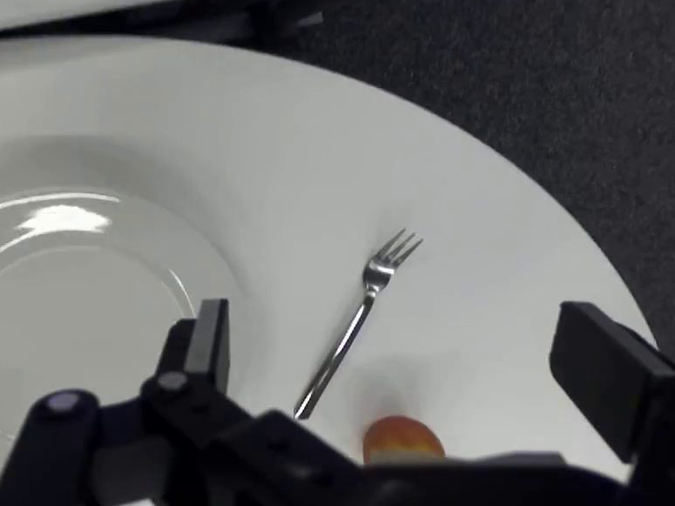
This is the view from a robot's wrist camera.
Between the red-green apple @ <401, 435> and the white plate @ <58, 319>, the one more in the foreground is the white plate.
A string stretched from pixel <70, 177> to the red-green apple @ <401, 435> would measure 33 centimetres.
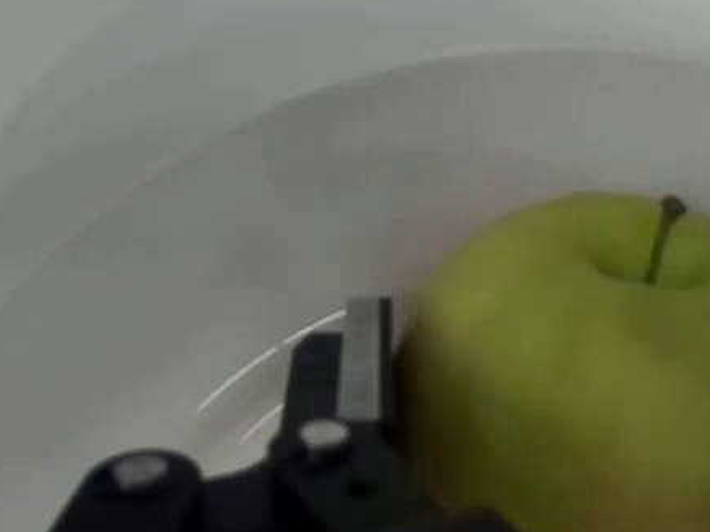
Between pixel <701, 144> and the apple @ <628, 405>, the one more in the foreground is the apple @ <628, 405>.
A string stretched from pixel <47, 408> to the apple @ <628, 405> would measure 11 centimetres.
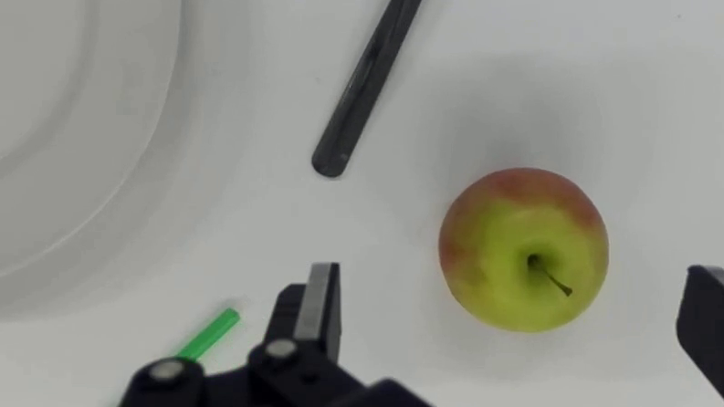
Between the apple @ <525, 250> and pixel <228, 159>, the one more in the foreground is the apple @ <525, 250>.
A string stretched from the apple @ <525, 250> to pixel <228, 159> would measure 14 centimetres.
